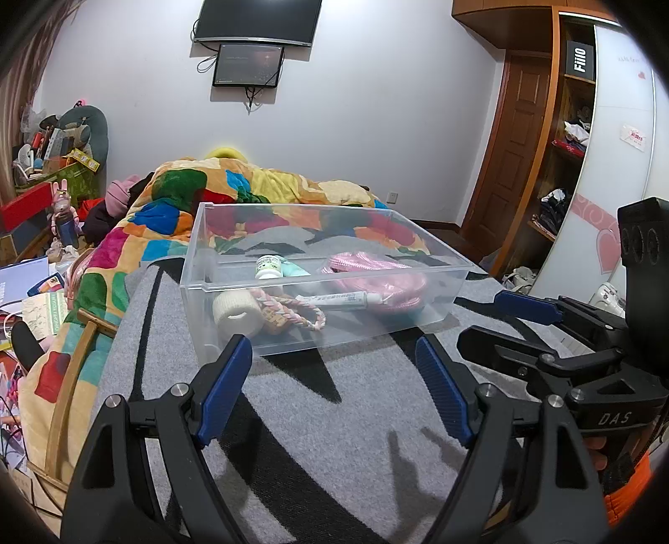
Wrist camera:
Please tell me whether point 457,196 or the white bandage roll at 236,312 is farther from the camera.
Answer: point 457,196
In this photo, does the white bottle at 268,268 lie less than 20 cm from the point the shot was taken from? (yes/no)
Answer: no
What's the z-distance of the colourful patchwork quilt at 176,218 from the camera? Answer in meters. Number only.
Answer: 0.547
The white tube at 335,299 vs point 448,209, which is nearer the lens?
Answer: white tube at 335,299
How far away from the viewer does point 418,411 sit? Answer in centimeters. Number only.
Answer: 16.2
